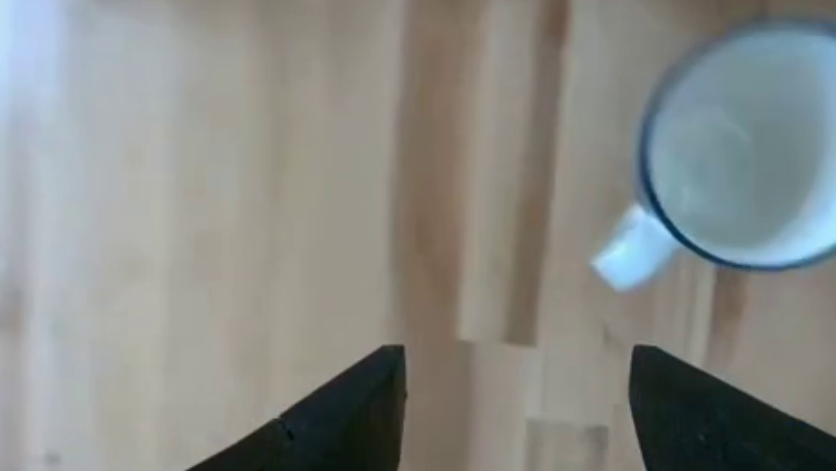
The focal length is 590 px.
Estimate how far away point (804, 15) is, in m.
0.289
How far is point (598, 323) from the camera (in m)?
0.316
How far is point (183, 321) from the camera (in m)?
0.347
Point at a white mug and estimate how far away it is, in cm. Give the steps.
Location: (760, 205)
Opposite edges: (728, 35), (757, 269)
Size in the image = √((757 - 728)² + (269 - 35)²) = 236 px
True size ≈ 8.1 cm
Distance from the camera = focal length · true size / size in the image = 590 · 8.1 / 236 = 20.2 cm
